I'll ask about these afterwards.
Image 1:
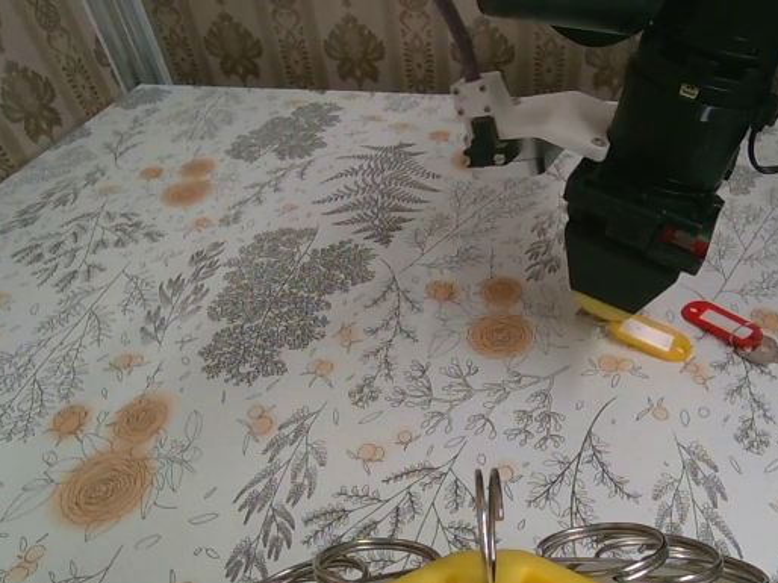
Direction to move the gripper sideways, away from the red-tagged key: left.
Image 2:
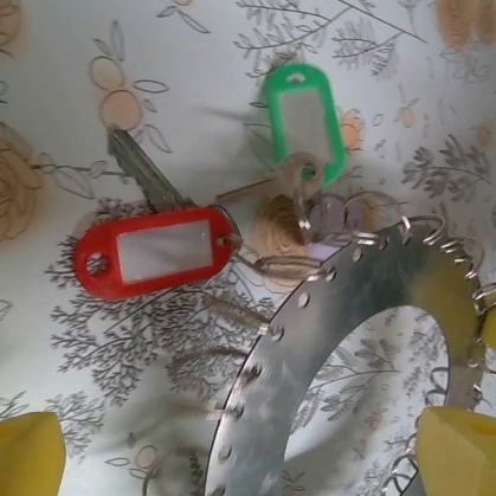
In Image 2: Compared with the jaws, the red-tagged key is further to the left in the image.
